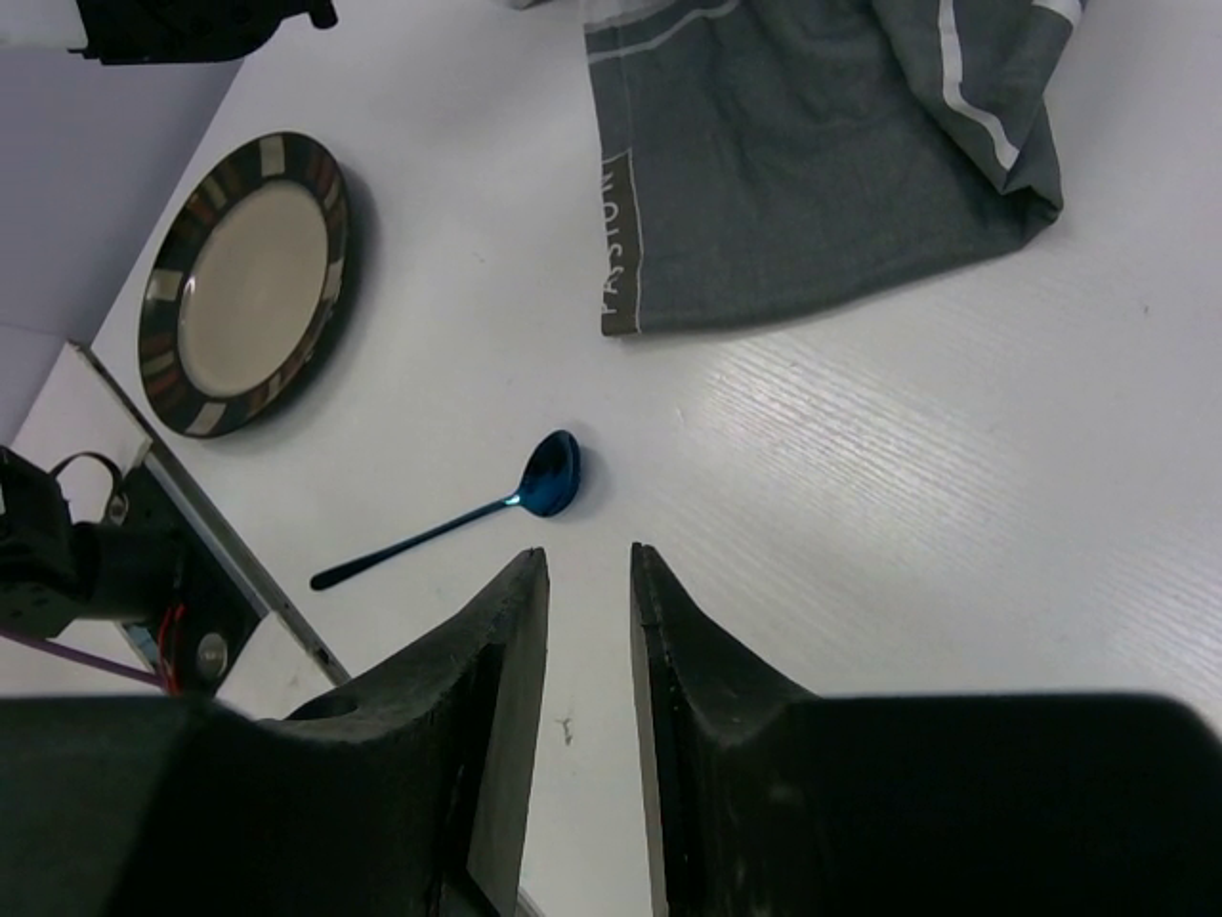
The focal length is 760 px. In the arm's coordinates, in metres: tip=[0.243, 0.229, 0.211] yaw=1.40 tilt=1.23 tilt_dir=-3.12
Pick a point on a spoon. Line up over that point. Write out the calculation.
Spoon: pixel (548, 486)
Going straight down, the gripper lands at: (826, 631)
Error right in the image ~ -0.124 m
Error up in the image ~ 0.075 m
Image right, in the arm's axes = (cos(yaw), sin(yaw)) = (cos(1.40), sin(1.40)) = (0.170, 0.985)
Image up, in the arm's axes = (-sin(yaw), cos(yaw)) = (-0.985, 0.170)
Move = error right * image right + error up * image up = -0.124 * (0.170, 0.985) + 0.075 * (-0.985, 0.170) = (-0.095, -0.109) m
Target = tip + move = (0.243, 0.229) + (-0.095, -0.109) = (0.148, 0.120) m
Distance to move = sqrt((-0.095)**2 + (-0.109)**2) = 0.145 m
Lined up before moving (within 0.02 m)? 0.145 >= 0.02, so no
